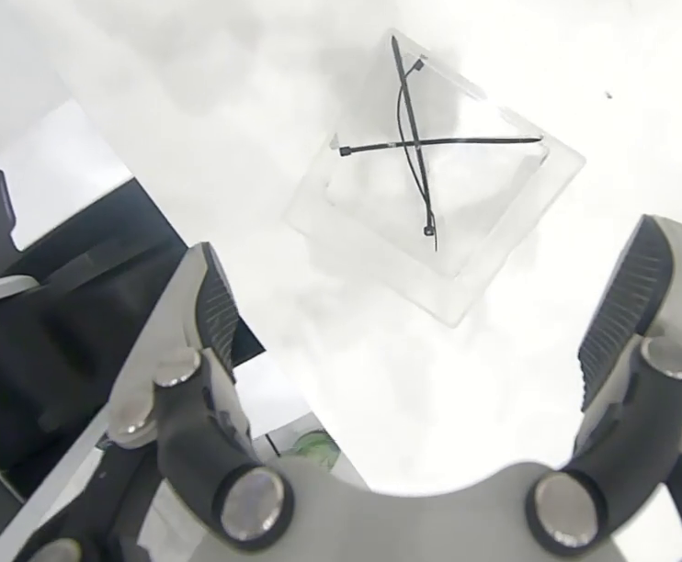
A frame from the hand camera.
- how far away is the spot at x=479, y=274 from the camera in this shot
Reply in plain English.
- Roughly 215 mm.
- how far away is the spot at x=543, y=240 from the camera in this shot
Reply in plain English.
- Roughly 198 mm.
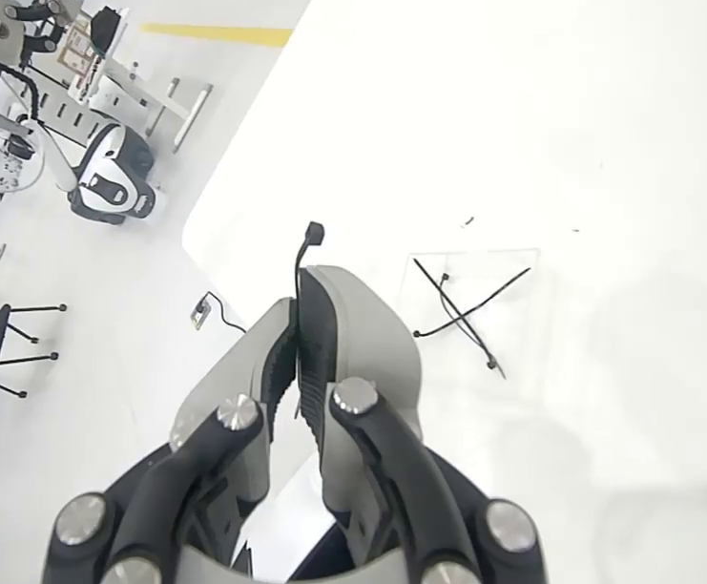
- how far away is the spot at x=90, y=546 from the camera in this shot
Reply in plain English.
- Roughly 61 mm.
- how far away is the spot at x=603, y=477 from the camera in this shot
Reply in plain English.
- Roughly 256 mm.
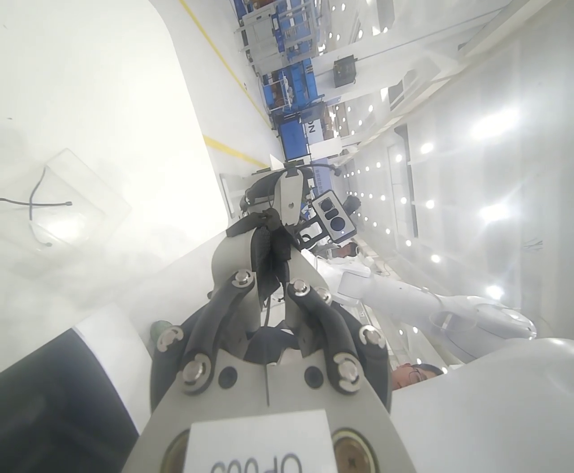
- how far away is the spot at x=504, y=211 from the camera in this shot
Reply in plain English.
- Roughly 3608 mm.
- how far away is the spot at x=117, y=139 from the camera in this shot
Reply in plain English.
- Roughly 333 mm.
